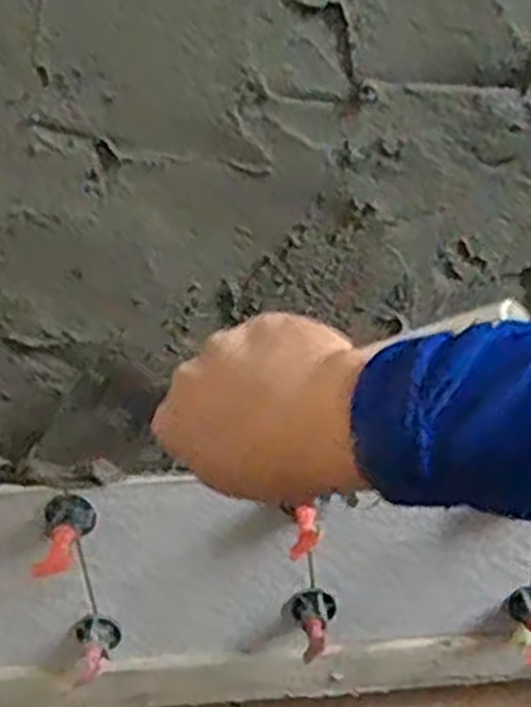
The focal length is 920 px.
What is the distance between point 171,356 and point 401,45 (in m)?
0.215

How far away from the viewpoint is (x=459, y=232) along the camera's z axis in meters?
0.529

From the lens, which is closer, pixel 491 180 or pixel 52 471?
pixel 491 180

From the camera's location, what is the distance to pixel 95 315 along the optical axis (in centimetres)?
55.0

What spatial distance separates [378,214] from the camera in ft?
1.712

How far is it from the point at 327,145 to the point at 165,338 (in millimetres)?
146

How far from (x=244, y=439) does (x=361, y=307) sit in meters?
0.172

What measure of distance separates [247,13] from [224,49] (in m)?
0.021

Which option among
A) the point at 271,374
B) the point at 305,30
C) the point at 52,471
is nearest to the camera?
the point at 271,374

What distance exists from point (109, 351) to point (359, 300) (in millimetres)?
151

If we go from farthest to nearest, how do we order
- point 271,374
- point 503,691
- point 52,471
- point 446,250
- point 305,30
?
point 503,691 > point 52,471 > point 446,250 > point 305,30 > point 271,374

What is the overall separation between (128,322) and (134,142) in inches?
4.04

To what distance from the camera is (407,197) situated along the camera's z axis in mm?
520

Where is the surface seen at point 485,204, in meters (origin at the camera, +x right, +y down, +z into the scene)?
(0.124, -0.083, 0.523)

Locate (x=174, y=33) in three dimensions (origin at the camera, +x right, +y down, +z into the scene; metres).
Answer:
(-0.046, -0.162, 0.487)

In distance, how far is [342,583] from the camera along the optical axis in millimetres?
618

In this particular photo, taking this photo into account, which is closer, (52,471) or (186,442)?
(186,442)

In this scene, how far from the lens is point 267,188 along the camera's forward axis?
1.696 ft

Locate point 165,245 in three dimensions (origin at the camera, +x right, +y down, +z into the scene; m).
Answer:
(-0.056, -0.060, 0.533)

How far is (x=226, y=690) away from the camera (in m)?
0.653

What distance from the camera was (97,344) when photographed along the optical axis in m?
0.556

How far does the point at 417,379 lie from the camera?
1.163 ft

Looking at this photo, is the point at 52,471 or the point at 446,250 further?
the point at 52,471
